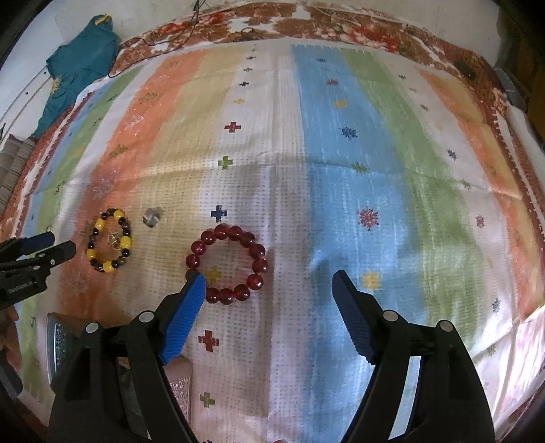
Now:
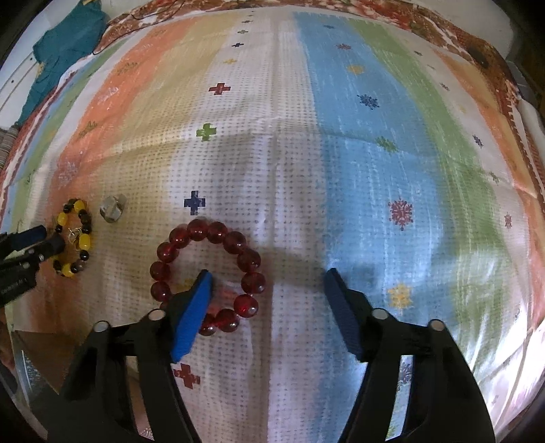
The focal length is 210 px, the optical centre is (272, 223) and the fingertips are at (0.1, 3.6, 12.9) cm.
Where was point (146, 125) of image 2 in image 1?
[175, 154]
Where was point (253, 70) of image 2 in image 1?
[258, 110]
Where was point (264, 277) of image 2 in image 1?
[267, 263]
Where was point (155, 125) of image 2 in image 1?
[183, 154]
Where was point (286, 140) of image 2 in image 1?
[282, 168]
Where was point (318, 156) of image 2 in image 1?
[305, 179]
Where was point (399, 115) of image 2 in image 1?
[373, 141]
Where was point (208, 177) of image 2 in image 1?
[228, 196]
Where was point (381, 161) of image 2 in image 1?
[353, 181]
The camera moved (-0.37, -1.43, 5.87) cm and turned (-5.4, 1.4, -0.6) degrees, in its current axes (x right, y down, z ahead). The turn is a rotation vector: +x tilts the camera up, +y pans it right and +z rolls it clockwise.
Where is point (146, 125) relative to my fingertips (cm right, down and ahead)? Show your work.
Match in image 1: (175, 154)
Lens distortion: too large to triangulate
Estimated depth ≈ 15.6 cm
Right of the camera ≈ -11.9 cm
Down from the camera ≈ -9.2 cm
From the fingertips = (right, down, depth) - fingertips = (-11.9, -9.2, 15.6) - (0.1, 3.6, 12.9) = (-12.0, -12.8, 2.7) cm
If I closed now, would that point be between the fingertips? no
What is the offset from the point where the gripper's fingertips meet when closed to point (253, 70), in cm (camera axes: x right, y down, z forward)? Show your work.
Match in image 1: (258, 110)
Lens distortion: too large to triangulate
Estimated depth ≈ 17.4 cm
Right of the camera ≈ -1.9 cm
Down from the camera ≈ -15.7 cm
From the fingertips = (right, down, depth) - fingertips = (-1.9, -15.7, 17.4) - (0.1, 3.6, 12.9) = (-2.0, -19.3, 4.5) cm
If I closed now, would that point be between the fingertips? no
